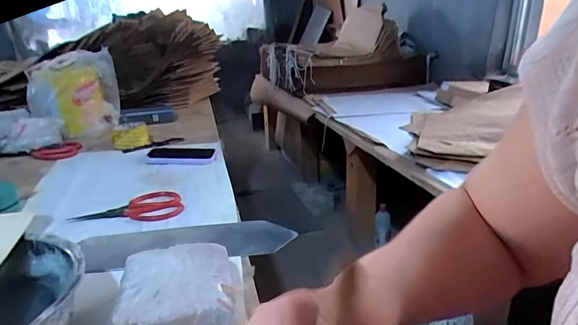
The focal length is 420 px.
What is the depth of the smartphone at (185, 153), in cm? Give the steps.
Edges: (147, 153), (214, 153)
Real size parallel to the image plane ≈ 16.1 cm
Size in the image = 214 − 147 = 67 px
Depth = focal length × real size ÷ size in the image = 420 × 16.1 ÷ 67 = 100.9 cm
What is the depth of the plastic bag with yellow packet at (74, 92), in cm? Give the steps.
Edges: (26, 92), (119, 92)
Real size parallel to the image plane ≈ 26.9 cm
Size in the image = 119 − 26 = 93 px
Depth = focal length × real size ÷ size in the image = 420 × 26.9 ÷ 93 = 121.5 cm
